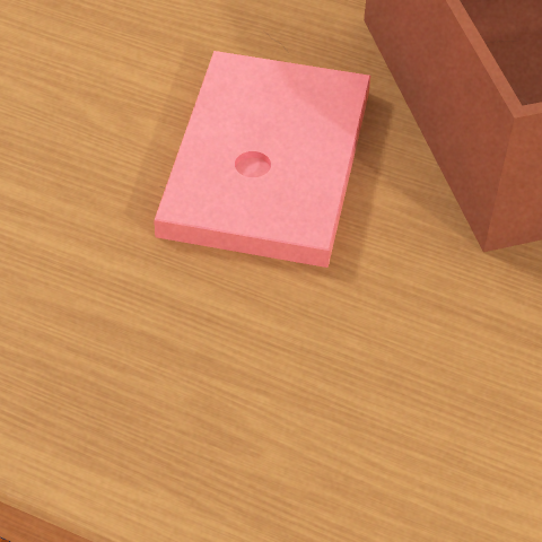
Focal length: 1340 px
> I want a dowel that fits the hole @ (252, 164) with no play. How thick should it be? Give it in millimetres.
About 14 mm
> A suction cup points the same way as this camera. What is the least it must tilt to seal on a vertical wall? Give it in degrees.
About 50 degrees
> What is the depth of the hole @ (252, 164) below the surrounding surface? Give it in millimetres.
About 3 mm
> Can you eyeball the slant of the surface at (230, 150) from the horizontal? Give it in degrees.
About 0 degrees
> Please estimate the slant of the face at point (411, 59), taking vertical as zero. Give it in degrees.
About 0 degrees
